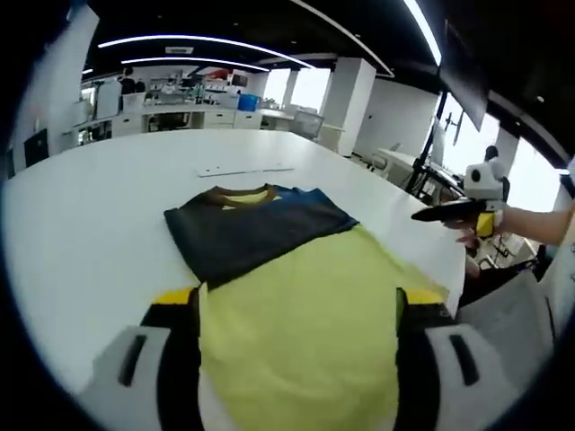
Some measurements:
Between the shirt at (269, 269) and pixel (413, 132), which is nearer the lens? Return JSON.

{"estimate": "shirt at (269, 269)"}

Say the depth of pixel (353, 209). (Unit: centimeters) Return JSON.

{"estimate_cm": 44.8}

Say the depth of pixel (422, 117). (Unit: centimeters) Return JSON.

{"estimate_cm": 356.0}

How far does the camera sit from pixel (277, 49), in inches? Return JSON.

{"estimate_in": 156.3}

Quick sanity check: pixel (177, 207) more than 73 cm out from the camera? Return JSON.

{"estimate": false}

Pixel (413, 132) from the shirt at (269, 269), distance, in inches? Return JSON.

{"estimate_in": 201.9}

